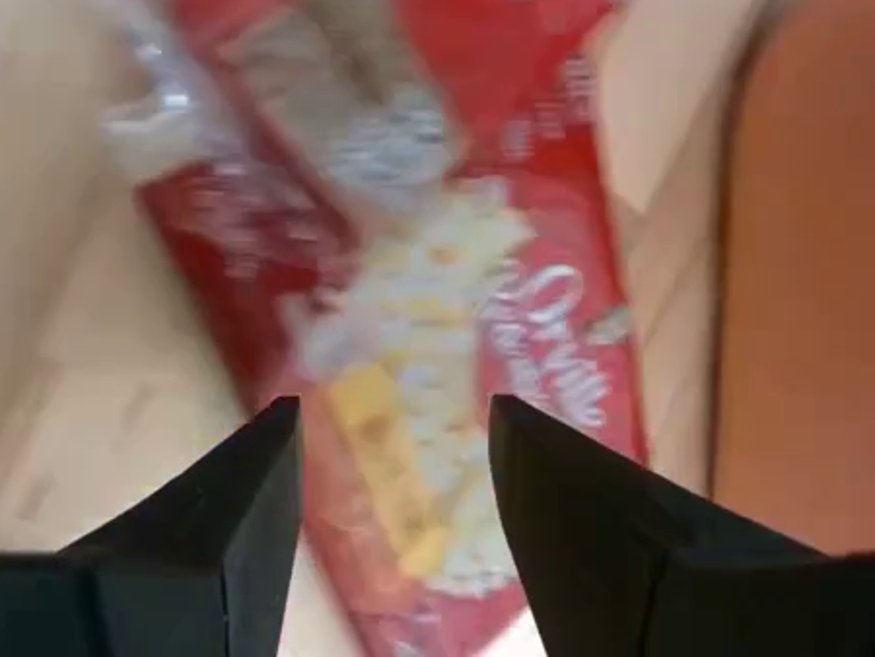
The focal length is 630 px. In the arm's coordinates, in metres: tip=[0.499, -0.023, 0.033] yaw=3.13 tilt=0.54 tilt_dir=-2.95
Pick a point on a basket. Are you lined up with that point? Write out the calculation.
Basket: pixel (852, 290)
Going straight down, the gripper lands at: (334, 372)
Gap right in the image ≈ 0.134 m
Gap up in the image ≈ 0.010 m
Image right, in the arm's axes = (cos(yaw), sin(yaw)) = (cos(3.13), sin(3.13)) = (-1.000, 0.012)
Image up, in the arm's axes = (-sin(yaw), cos(yaw)) = (-0.012, -1.000)
Move = gap right × image right + gap up × image up = 0.134 × (-1.000, 0.012) + 0.010 × (-0.012, -1.000) = (-0.134, -0.008) m
Target = tip + move = (0.499, -0.023) + (-0.134, -0.008) = (0.365, -0.031) m
Length of the move = √((-0.134)² + (-0.008)²) = 0.134 m
Lined up (within 0.02 m)? 0.134 ≥ 0.02, so no
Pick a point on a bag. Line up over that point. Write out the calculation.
Bag: pixel (448, 249)
Going straight down, the gripper lands at: (334, 372)
Gap right in the image ≈ 0.026 m
Gap up in the image ≈ 0.023 m
Image right, in the arm's axes = (cos(yaw), sin(yaw)) = (cos(3.13), sin(3.13)) = (-1.000, 0.012)
Image up, in the arm's axes = (-sin(yaw), cos(yaw)) = (-0.012, -1.000)
Move = gap right × image right + gap up × image up = 0.026 × (-1.000, 0.012) + 0.023 × (-0.012, -1.000) = (-0.026, -0.023) m
Target = tip + move = (0.499, -0.023) + (-0.026, -0.023) = (0.473, -0.046) m
Length of the move = √((-0.026)² + (-0.023)²) = 0.035 m
Lined up to begin with (within 0.02 m)? 0.035 ≥ 0.02, so no
